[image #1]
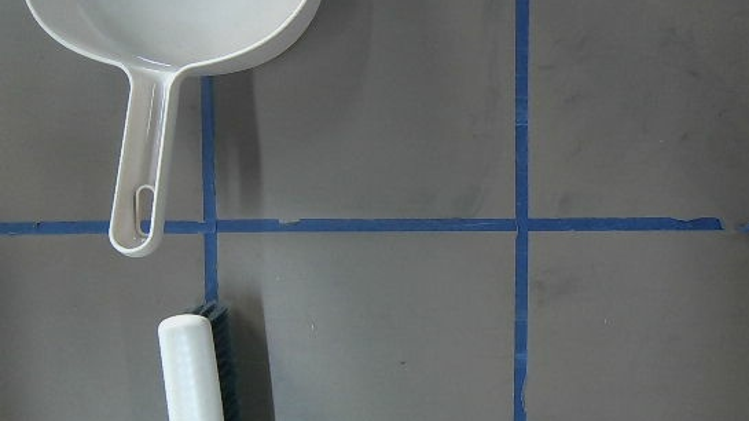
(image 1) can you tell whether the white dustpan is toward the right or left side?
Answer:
Left.
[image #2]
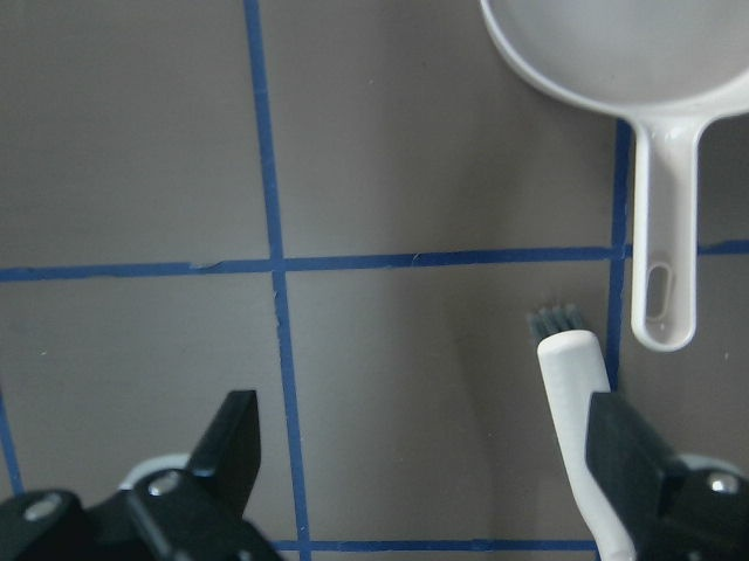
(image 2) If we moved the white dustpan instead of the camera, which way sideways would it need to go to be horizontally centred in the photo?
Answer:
Left.
